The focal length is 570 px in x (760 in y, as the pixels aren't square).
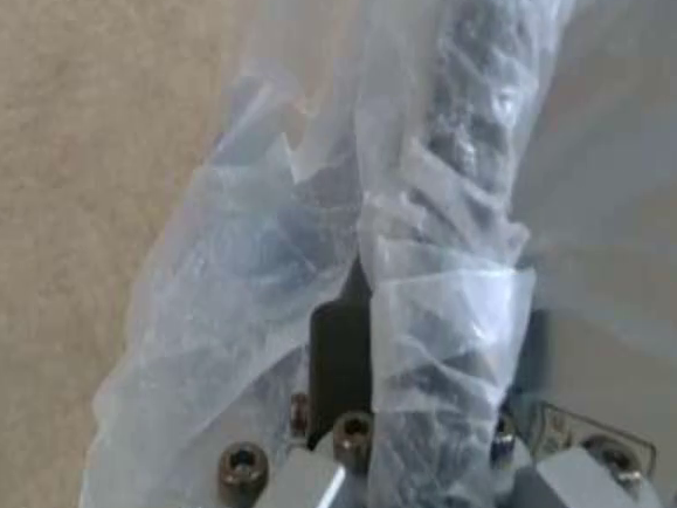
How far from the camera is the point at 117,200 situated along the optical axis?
43.1cm

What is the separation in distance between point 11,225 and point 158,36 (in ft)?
0.513

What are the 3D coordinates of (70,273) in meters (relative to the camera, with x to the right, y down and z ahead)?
(-0.197, 0.011, 0.412)

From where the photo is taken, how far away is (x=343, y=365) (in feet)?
0.399

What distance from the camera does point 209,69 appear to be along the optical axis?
469 mm

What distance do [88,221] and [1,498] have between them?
157mm

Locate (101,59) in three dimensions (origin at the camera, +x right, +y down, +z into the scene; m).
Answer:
(-0.183, -0.112, 0.439)

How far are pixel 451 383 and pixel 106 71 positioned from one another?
413 mm

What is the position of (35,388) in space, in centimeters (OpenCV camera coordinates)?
(-21.6, 7.2, 39.5)

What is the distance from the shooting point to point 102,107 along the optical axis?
0.435 meters

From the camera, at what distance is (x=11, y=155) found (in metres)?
0.408

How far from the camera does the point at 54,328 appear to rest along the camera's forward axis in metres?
0.404

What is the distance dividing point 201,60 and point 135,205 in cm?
10.6

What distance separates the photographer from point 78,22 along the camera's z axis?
0.436 m

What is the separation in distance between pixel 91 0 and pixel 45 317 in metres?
0.187

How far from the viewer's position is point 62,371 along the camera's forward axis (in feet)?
1.322

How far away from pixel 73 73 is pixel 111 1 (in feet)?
0.176

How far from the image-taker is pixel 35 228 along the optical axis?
0.407 metres
